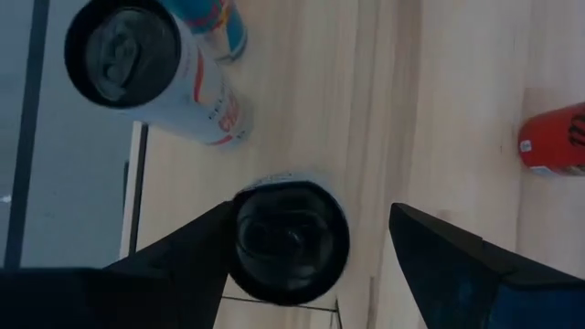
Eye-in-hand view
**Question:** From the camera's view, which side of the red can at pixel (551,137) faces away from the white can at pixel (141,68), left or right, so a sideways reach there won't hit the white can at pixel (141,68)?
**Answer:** Right

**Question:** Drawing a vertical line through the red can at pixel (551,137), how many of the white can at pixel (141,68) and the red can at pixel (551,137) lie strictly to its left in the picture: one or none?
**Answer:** One

